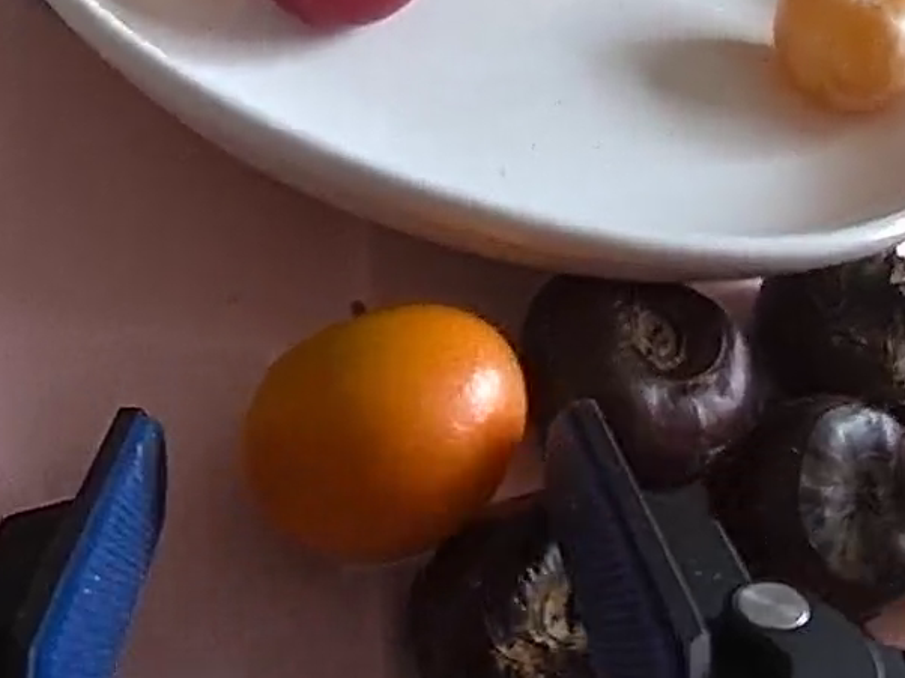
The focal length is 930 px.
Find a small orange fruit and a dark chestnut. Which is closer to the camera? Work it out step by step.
Small orange fruit: at (384, 426), depth: about 11.3 cm
Dark chestnut: at (660, 358), depth: about 14.3 cm
Depths: 11.3 < 14.3
Closer: small orange fruit
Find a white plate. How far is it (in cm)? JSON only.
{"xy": [576, 101], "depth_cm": 19.7}
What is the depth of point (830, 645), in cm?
6.8
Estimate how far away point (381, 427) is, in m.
0.113
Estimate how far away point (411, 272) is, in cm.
16.8
